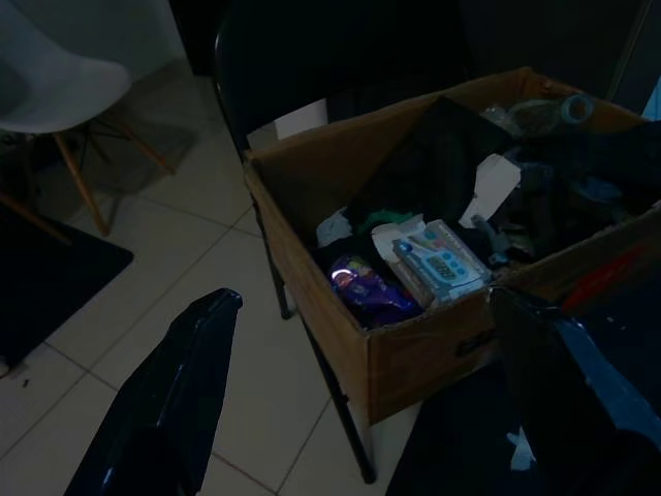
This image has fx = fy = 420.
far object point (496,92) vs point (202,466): Point (496,92)
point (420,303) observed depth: 38.7 cm
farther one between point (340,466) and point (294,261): Point (340,466)
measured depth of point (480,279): 39.2 cm
